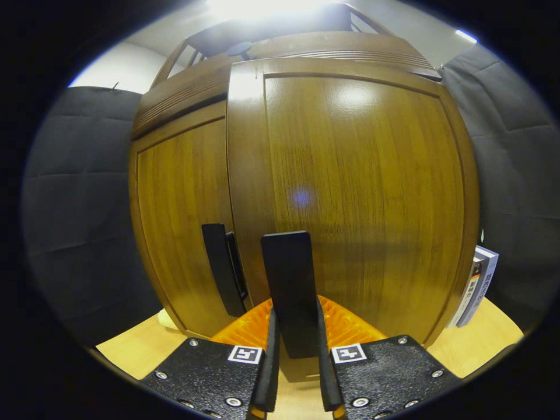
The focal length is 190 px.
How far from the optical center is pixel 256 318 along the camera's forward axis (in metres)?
0.102

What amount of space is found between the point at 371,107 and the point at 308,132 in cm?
5.9

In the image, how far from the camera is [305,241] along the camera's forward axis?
113mm

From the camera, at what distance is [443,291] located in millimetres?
114

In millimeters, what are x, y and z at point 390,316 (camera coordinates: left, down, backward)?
(-104, 118, -129)

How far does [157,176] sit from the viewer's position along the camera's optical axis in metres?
0.181

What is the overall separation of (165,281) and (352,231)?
24.7 centimetres

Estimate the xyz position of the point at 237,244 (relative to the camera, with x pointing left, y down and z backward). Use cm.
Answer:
(3.5, 3.2, -14.9)

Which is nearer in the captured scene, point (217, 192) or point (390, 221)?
point (390, 221)

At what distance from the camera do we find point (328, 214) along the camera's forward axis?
0.133 m

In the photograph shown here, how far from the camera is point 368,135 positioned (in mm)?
119

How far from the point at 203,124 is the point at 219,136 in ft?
0.095

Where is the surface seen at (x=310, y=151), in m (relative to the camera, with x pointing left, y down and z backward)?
(-0.022, -0.049, -0.130)

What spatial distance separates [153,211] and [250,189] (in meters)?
0.144

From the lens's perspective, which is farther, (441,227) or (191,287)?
(191,287)

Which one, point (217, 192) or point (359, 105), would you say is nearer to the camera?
point (359, 105)

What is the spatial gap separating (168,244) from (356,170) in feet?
0.705

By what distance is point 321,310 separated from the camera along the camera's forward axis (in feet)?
0.353

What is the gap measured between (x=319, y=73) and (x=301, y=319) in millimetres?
223

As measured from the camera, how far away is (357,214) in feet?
0.422

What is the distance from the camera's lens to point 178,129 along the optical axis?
0.540 ft
